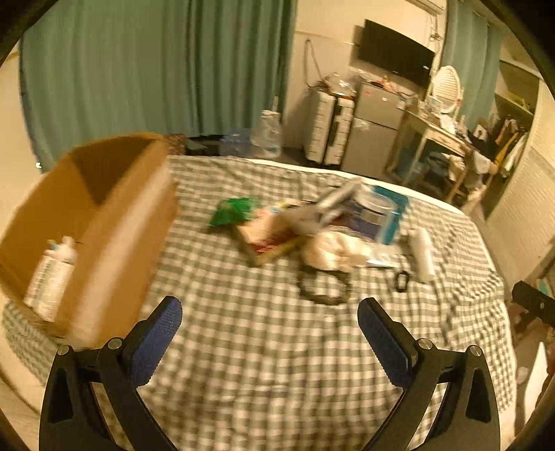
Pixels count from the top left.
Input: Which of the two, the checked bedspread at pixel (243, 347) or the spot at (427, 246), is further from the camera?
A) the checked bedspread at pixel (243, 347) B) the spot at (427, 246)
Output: B)
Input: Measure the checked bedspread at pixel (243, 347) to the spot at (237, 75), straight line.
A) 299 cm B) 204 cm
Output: B)
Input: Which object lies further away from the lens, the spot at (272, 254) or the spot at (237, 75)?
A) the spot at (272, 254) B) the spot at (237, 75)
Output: B)
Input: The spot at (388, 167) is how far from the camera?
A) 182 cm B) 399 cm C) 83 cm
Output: A)
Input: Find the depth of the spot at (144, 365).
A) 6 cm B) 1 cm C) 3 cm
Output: A)
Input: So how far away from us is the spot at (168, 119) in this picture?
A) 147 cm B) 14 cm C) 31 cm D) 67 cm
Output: A)
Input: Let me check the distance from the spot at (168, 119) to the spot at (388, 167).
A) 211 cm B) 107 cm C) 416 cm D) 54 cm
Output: A)
